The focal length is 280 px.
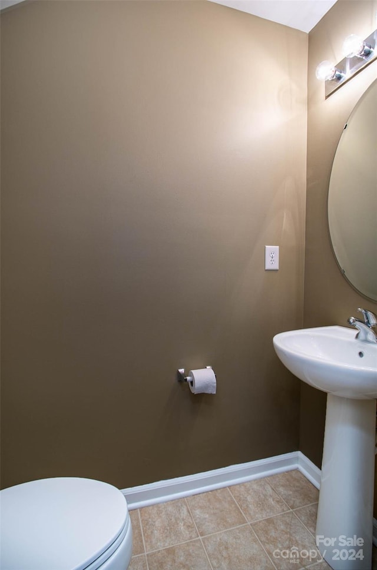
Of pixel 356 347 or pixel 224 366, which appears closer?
pixel 356 347

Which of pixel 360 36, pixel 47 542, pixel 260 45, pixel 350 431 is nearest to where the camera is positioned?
pixel 47 542

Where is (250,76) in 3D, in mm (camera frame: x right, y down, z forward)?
(310, -1039, 1399)

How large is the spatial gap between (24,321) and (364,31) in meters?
1.86

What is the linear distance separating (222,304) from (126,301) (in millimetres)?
471

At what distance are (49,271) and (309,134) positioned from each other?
1.47m

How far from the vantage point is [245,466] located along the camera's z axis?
1.50 meters

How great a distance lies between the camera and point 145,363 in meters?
1.31

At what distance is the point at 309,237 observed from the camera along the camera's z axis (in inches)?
59.5

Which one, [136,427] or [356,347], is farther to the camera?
[136,427]

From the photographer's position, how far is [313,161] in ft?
4.82

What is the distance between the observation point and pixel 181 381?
53.8 inches

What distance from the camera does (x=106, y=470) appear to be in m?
1.28

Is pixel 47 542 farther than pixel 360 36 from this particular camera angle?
No

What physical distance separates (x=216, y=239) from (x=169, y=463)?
1.12m

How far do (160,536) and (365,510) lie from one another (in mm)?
812

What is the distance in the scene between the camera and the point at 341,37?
1281 millimetres

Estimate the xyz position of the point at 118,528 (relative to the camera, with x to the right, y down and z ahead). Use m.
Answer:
(-0.18, 0.64, 0.74)

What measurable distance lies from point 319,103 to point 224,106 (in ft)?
1.63

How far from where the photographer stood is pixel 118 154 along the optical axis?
1.23m

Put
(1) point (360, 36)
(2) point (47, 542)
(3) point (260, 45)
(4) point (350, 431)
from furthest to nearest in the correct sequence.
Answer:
(3) point (260, 45)
(1) point (360, 36)
(4) point (350, 431)
(2) point (47, 542)

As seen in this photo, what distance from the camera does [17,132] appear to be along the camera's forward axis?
3.69ft

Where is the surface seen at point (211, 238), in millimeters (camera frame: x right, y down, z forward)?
(114, -229, 1373)
